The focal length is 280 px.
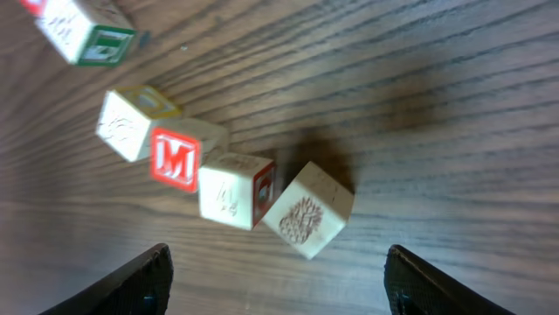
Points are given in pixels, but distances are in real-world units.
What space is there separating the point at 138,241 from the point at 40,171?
0.374 ft

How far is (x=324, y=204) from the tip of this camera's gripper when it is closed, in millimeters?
38

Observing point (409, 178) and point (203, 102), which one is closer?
point (409, 178)

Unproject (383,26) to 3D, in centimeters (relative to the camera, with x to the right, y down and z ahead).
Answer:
(4.6, -5.6, 12.2)

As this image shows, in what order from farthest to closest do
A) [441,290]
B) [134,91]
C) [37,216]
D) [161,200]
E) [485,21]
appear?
[37,216]
[161,200]
[134,91]
[485,21]
[441,290]

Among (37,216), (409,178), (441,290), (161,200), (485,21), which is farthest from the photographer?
(37,216)

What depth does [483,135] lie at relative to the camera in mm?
120

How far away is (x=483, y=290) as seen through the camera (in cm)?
13.9

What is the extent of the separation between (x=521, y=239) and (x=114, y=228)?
10.49 inches

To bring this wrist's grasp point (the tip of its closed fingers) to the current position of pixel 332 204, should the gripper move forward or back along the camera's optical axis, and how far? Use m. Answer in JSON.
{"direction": "forward", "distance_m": 0.031}

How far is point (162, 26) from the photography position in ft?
0.53

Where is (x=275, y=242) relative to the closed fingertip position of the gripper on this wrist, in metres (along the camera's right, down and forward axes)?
(-0.001, 0.019, 0.081)

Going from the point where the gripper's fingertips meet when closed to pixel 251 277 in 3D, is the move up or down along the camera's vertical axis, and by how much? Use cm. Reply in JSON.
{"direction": "down", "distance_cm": 4.8}

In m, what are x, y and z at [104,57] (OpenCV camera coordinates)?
(-0.102, -0.058, 0.166)

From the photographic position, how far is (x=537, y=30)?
104mm

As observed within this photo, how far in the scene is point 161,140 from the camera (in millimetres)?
146

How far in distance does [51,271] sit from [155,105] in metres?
0.26

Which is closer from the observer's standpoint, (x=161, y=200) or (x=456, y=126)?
(x=456, y=126)

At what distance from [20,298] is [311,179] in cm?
41.7

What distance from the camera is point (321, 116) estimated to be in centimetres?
14.3

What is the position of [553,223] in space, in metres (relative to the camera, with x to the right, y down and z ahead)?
(0.118, 0.029, 0.120)

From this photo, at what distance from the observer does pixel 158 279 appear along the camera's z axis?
0.280 feet

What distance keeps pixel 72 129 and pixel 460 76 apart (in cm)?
25.4

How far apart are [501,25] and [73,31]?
197 millimetres

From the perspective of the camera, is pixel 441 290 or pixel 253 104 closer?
pixel 441 290

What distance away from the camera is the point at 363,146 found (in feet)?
0.46

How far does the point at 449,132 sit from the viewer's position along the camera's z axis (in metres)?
0.12
